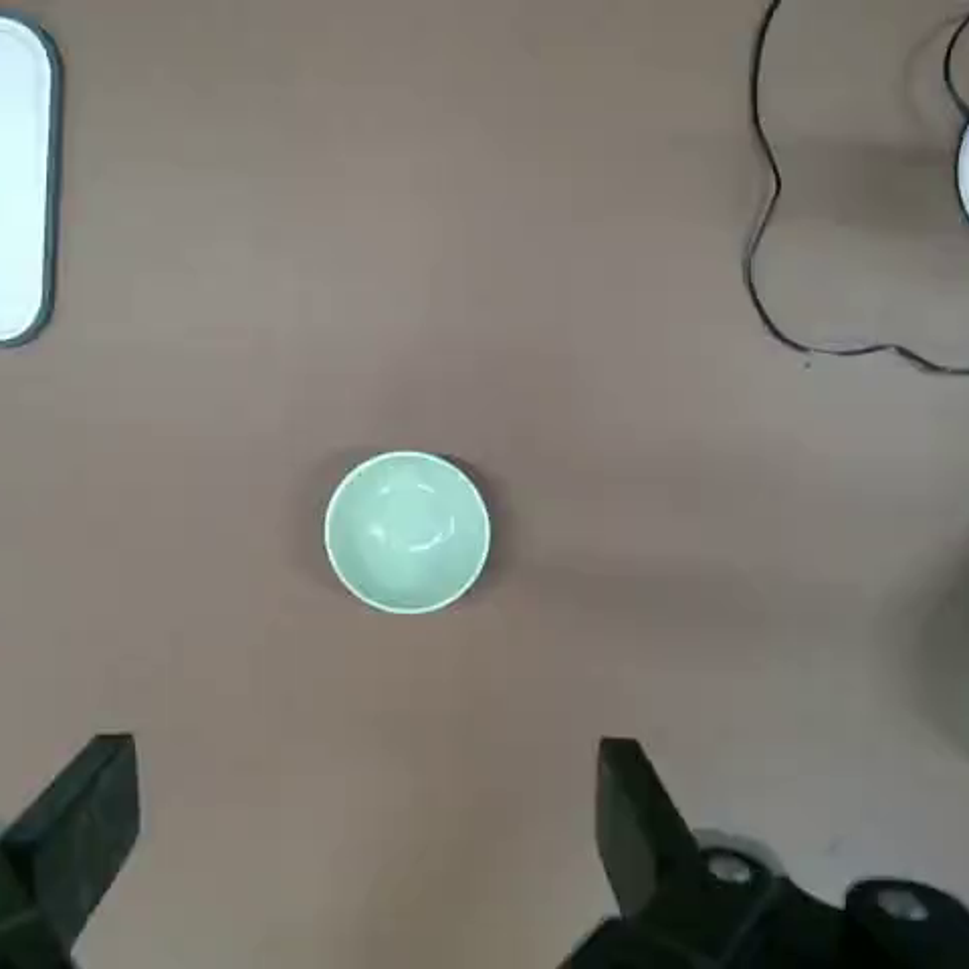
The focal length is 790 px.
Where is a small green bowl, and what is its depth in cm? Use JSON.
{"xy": [406, 523], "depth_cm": 61.9}
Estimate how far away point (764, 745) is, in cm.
63.2
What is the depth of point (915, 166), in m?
0.562
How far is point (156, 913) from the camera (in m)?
0.690
